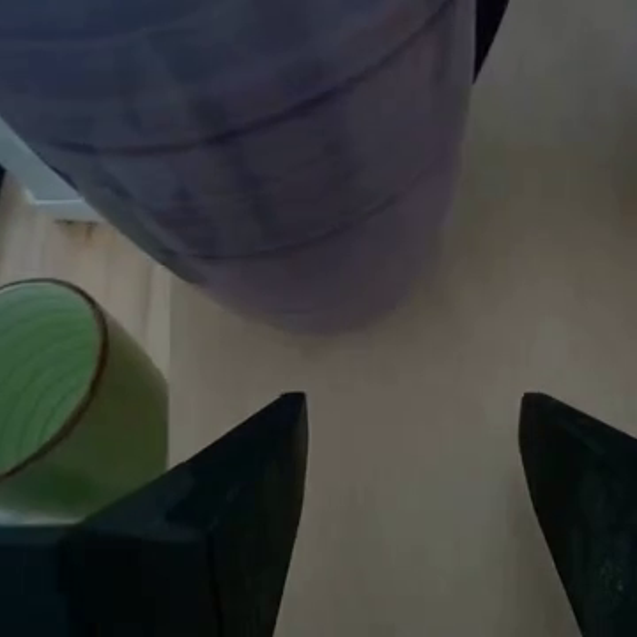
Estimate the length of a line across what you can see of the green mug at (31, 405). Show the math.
True size ~ 9.0 cm
Endpoints: (20, 512), (46, 280)
Apparent size = sqrt((46 - 20)**2 + (512 - 280)**2) = 233 px
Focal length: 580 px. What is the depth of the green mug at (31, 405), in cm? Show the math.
Depth = focal length * true size / apparent size = 580 * 9.0 / 233 = 22.4 cm
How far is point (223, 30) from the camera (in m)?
0.066
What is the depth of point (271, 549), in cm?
8.0
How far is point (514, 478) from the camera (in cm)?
11.4
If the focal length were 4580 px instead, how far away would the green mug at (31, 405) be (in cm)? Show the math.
Depth = focal length * true size / apparent size = 4580 * 9.0 / 233 = 176.9 cm
